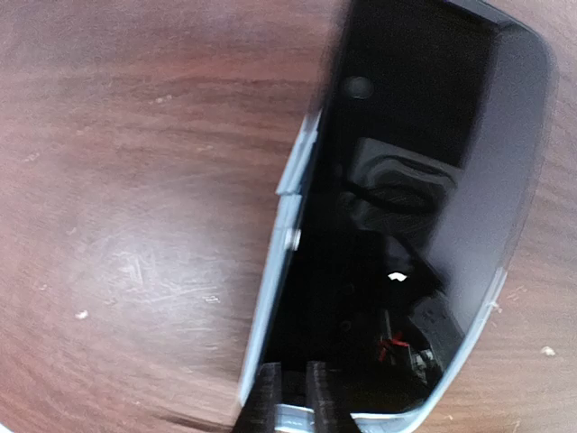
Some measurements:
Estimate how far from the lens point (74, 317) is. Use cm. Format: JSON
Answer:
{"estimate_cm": 10.4}
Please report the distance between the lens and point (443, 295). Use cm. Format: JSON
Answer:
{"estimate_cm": 10.0}
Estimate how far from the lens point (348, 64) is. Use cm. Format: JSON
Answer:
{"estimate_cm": 9.1}
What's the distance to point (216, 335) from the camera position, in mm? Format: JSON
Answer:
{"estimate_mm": 105}
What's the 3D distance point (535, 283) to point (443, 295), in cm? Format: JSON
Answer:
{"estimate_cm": 5.5}
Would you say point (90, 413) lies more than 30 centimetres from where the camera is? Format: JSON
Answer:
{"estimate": false}
